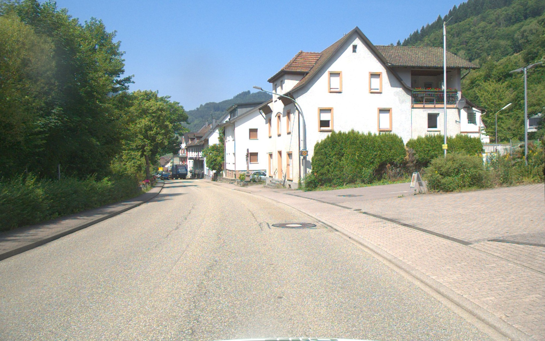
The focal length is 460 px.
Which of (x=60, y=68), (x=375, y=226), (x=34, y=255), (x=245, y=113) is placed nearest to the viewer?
(x=34, y=255)

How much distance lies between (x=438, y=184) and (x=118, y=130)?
17109 millimetres

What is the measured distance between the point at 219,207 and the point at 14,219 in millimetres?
8126

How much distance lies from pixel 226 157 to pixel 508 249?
205 ft

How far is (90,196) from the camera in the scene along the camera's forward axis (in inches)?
751

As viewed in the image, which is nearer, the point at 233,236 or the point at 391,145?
the point at 233,236

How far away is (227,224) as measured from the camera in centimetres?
1299

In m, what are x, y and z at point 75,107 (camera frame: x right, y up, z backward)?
(-9.51, 2.72, -21.62)

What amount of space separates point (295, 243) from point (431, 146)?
83.2 feet

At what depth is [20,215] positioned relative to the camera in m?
12.7

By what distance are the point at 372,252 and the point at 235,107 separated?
54.7 m

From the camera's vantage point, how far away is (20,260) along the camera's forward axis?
8.67 metres

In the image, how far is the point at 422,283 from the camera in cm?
642

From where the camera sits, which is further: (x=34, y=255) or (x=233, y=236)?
(x=233, y=236)

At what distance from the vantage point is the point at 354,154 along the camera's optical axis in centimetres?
3097

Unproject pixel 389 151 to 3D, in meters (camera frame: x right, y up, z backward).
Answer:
(7.74, 1.08, -31.66)

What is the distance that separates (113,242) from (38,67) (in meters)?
13.3

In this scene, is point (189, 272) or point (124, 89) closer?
point (189, 272)

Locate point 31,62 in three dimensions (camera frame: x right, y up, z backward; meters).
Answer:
(-10.80, 4.42, -20.12)

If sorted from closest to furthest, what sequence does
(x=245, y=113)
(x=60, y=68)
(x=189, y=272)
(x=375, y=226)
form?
(x=189, y=272), (x=375, y=226), (x=60, y=68), (x=245, y=113)

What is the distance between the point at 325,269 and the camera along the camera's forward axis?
23.5ft

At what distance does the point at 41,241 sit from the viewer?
10480 mm

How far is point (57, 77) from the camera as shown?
21.7m
